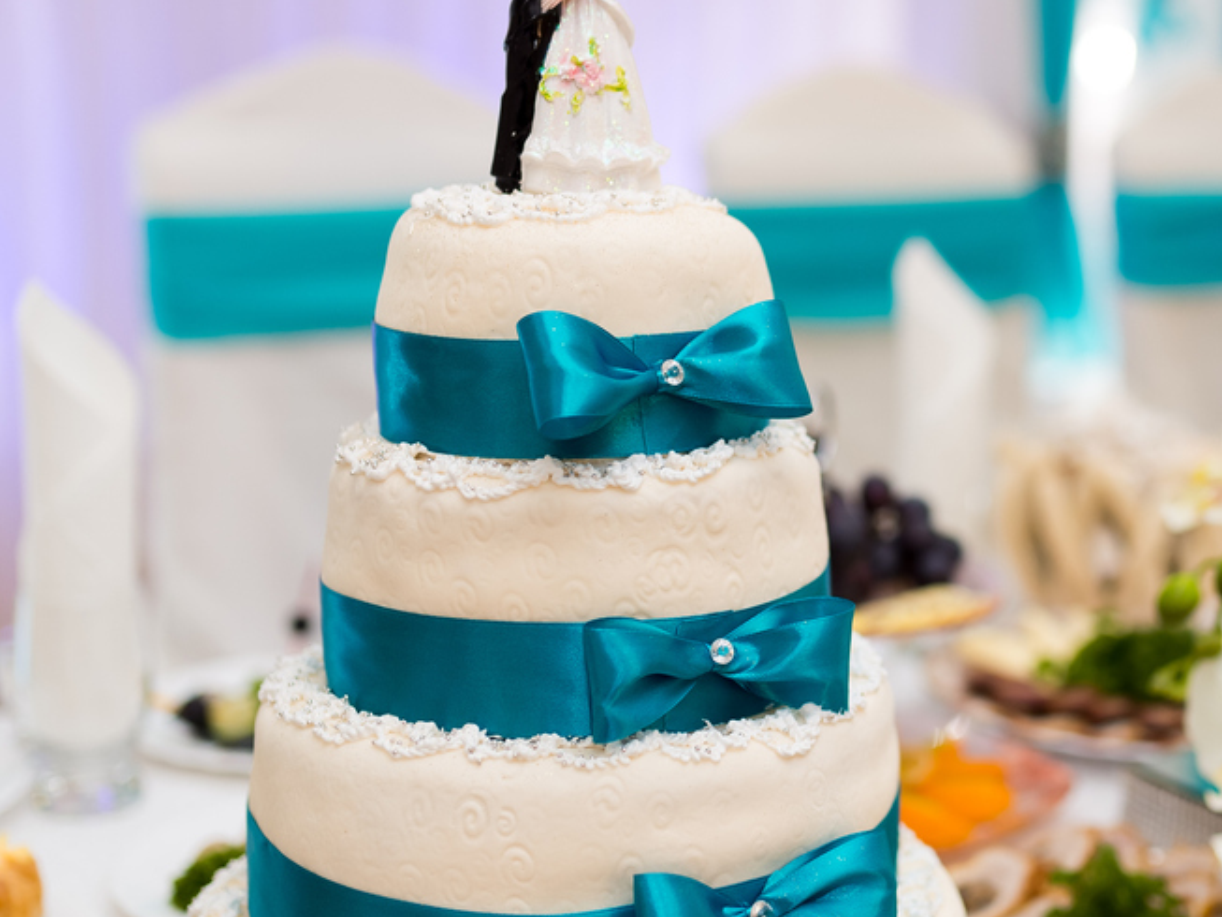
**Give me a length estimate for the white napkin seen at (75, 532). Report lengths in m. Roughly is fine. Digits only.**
0.24

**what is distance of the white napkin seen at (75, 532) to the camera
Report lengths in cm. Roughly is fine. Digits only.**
127

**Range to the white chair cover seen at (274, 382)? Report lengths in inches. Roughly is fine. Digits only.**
83

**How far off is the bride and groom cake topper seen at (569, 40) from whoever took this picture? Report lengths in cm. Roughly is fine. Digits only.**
93

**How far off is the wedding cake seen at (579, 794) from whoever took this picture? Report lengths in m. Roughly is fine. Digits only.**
0.88

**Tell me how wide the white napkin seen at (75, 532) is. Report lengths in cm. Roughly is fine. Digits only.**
6

